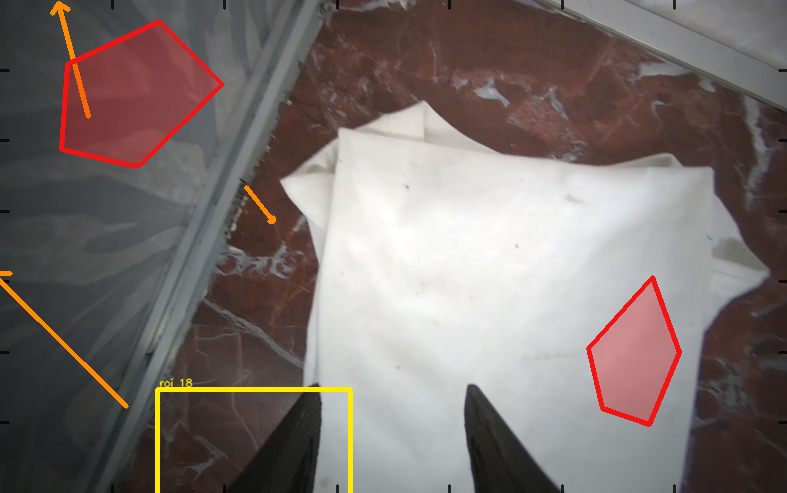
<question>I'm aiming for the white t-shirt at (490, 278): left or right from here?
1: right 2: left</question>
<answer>1</answer>
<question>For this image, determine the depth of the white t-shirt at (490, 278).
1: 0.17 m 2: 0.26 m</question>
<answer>1</answer>
